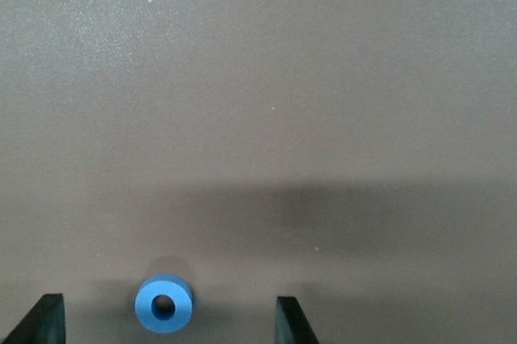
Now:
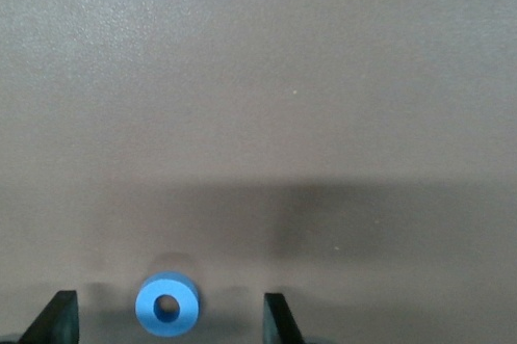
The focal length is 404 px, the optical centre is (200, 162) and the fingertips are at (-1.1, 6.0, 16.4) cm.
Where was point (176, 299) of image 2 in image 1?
[172, 298]
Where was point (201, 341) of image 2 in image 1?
[196, 337]
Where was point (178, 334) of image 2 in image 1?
[174, 330]
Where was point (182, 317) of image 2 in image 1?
[177, 315]
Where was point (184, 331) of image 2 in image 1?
[180, 327]
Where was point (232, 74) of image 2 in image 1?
[229, 78]
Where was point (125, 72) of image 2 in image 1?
[122, 78]
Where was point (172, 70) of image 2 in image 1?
[170, 74]
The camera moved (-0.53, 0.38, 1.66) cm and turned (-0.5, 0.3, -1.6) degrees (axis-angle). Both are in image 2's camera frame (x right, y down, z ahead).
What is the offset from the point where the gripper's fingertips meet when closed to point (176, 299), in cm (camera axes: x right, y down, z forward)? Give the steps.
In image 1: (172, 298)
Lens distortion: small
Without the rotation = (172, 298) rotated by (0.5, -0.3, 1.6) degrees = (166, 293)
Disparity in x = 166 - 176 = -10 px
Pixels from centre = 166 - 200 = -34 px
Depth = (focal length · move right - pixels from centre · move ahead) / disparity = (404 · (-0.53) - (-34) · 1.66) / (-10) = (-214.12 - (-56.44)) / (-10) = -157.68 / (-10) = 15.8 cm
Right of the camera = (x - centre x) · depth / focal length = (176 - 200) · 15.8 / 404 = -0.9 cm
Down from the camera = (y - centre y) · depth / focal length = (299 - 162) · 15.8 / 404 = 5.4 cm
Offset = (right, down, depth) - fingertips = (-0.9, 5.4, 15.8) - (-1.1, 6.0, 16.4) = (0.2, -0.6, -0.6) cm
Between the fingers? yes
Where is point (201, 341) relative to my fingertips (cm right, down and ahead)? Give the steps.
In image 1: (196, 337)
Lens distortion: small
Without the rotation = (196, 337) rotated by (0.5, -0.3, 1.6) degrees = (189, 333)
Disparity in x = 189 - 201 = -12 px
Pixels from centre = 189 - 200 = -11 px
Depth = (focal length · move right - pixels from centre · move ahead) / disparity = (404 · (-0.53) - (-11) · 1.66) / (-12) = (-214.12 - (-18.26)) / (-12) = -195.86 / (-12) = 16.3 cm
Right of the camera = (x - centre x) · depth / focal length = (201 - 200) · 16.3 / 404 = 0.0 cm
Down from the camera = (y - centre y) · depth / focal length = (341 - 162) · 16.3 / 404 = 7.2 cm
Offset = (right, down, depth) - fingertips = (0.0, 7.2, 16.3) - (-1.1, 6.0, 16.4) = (1.1, 1.2, -0.1) cm
Between the fingers? maybe
